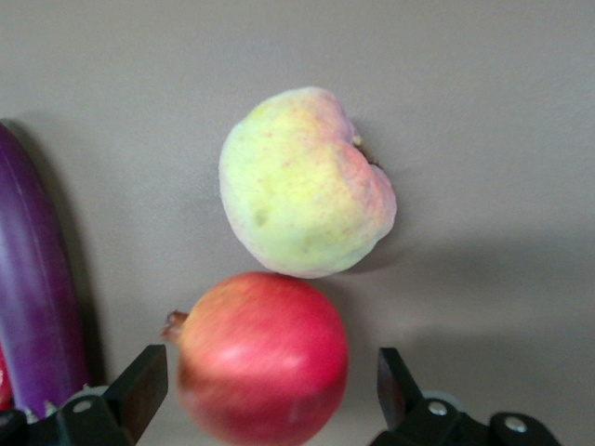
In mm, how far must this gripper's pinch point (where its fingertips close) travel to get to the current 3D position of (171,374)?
88

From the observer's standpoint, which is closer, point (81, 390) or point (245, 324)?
point (245, 324)

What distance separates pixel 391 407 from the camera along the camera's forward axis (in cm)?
12.6

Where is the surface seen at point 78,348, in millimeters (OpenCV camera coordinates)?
(-129, 73, 208)

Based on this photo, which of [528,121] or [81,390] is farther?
[81,390]

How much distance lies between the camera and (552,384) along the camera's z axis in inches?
7.06

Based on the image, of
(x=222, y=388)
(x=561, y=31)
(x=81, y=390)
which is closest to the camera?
(x=222, y=388)

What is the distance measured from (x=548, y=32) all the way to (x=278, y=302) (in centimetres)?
18.4

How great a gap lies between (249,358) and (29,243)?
5.87 inches

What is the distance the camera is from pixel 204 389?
0.137 metres

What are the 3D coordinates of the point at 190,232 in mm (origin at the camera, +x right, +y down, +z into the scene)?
(-64, 5, 211)

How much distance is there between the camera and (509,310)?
0.182 meters

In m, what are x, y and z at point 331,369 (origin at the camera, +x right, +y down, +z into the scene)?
(0.013, 0.058, 0.142)

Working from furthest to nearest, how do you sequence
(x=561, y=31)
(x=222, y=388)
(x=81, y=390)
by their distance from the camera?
(x=81, y=390), (x=561, y=31), (x=222, y=388)

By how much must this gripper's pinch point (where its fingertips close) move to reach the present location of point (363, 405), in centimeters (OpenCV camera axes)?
(4.5, 4.0, 3.3)

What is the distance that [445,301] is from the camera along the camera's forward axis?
0.187 meters

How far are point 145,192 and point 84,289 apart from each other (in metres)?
0.075

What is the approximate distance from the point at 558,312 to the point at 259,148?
16.7cm

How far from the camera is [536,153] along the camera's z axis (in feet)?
0.582

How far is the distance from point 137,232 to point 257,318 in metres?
0.116

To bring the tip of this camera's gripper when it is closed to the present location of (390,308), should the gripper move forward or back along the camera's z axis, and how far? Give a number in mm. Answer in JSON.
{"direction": "forward", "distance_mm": 28}

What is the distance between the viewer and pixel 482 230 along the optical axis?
18.3 cm

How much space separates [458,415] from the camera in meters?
0.101

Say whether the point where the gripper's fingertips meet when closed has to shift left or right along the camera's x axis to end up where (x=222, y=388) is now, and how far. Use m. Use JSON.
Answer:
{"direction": "left", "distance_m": 0.018}

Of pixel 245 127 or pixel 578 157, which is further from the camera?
pixel 578 157

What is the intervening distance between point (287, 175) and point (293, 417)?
3.60 inches

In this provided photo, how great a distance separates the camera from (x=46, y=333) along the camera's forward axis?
19.7 cm
